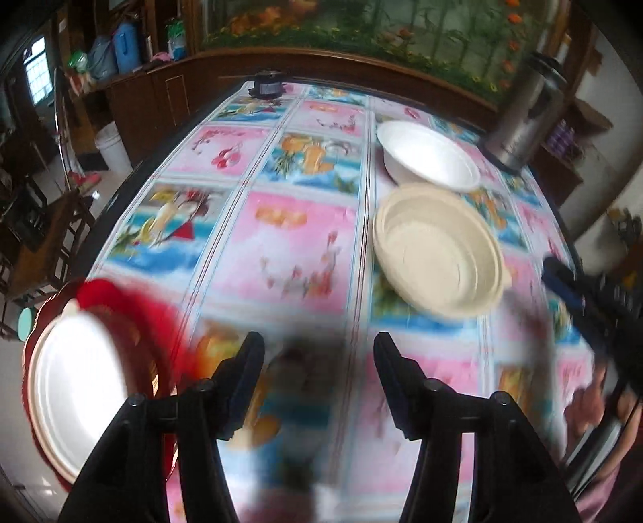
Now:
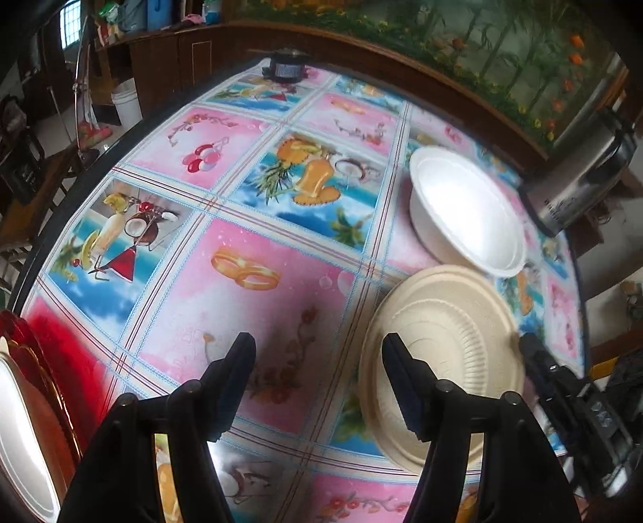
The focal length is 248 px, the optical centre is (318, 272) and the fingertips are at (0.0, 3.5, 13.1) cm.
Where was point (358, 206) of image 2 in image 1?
[349, 171]
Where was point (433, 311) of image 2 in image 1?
[417, 223]
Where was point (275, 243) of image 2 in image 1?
[298, 199]
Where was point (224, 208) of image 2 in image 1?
[255, 185]
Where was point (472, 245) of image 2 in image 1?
[433, 175]
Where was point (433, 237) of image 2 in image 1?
[404, 175]
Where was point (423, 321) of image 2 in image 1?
[412, 230]
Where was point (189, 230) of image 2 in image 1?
[233, 201]
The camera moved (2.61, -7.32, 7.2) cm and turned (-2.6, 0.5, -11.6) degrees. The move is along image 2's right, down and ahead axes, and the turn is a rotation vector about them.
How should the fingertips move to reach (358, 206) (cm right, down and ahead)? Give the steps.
Match in image 1: (349, 171)
Lens distortion: too large to triangulate
Depth ≈ 22.3 cm
Right of the camera ≈ 3.7 cm
Down from the camera ≈ -6.1 cm
From the fingertips = (right, down, depth) - fingertips = (3.7, -6.1, 22.3) - (0.0, 3.5, 13.1) = (3.7, -9.6, 9.2) cm
Would closing now pinch that exact spot? no
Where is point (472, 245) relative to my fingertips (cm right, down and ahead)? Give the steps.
Match in image 1: (433, 175)
Lens distortion: too large to triangulate
Depth ≈ 22.9 cm
Right of the camera ≈ 16.6 cm
Down from the camera ≈ -2.9 cm
From the fingertips = (right, down, depth) - fingertips = (16.6, -2.9, 22.9) - (0.0, 3.5, 13.1) = (16.6, -6.4, 9.8) cm
Would closing now pinch that exact spot? no
